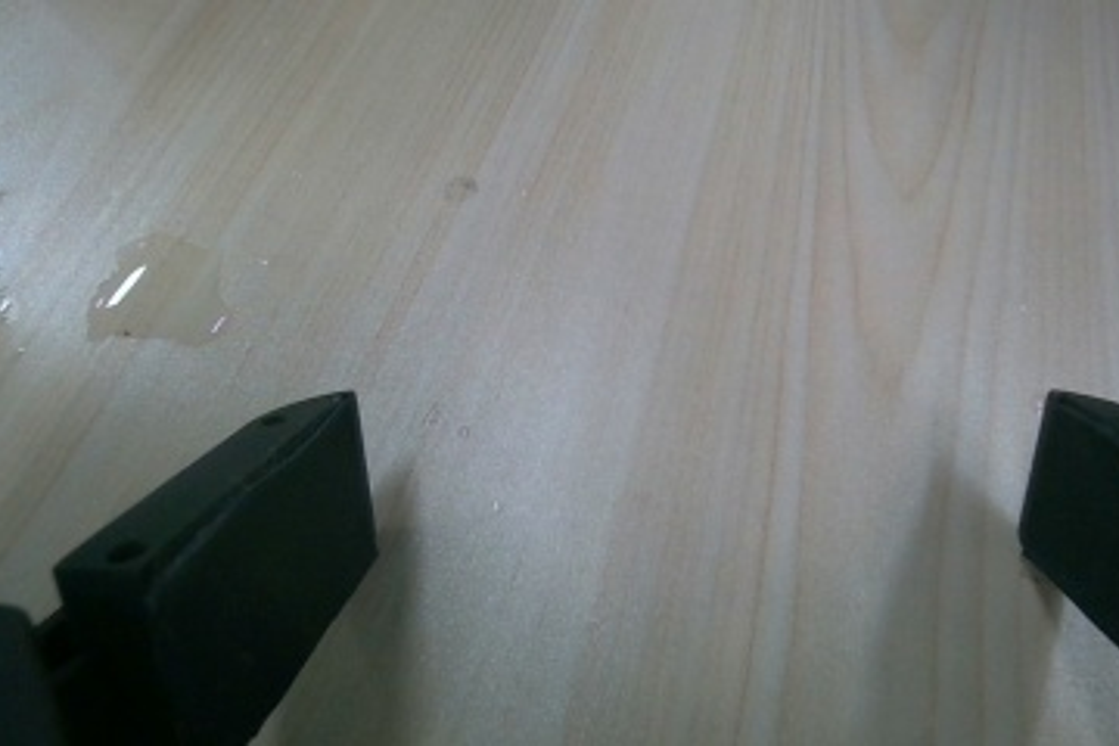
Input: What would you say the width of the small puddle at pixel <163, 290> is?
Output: around 21 mm
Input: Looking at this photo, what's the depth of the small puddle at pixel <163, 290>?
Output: around 114 mm
